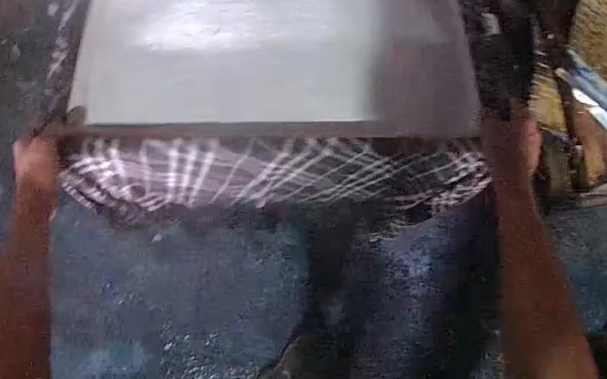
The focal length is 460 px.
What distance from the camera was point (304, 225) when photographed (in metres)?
1.16

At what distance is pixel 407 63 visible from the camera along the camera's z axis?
0.54 meters

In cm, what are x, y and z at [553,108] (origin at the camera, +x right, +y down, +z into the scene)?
(42.8, -12.8, 69.0)

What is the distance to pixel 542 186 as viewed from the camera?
793mm

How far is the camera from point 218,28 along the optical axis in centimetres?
55.5

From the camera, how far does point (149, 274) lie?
3.765 feet

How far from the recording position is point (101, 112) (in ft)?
1.69

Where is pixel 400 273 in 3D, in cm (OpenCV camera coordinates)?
(25.9, 22.5, 119.3)

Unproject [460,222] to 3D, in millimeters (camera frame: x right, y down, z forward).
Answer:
(428, 95, 1198)

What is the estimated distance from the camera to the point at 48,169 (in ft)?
1.45

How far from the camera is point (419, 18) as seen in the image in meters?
0.57

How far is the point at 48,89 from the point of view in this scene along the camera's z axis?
47.0 cm
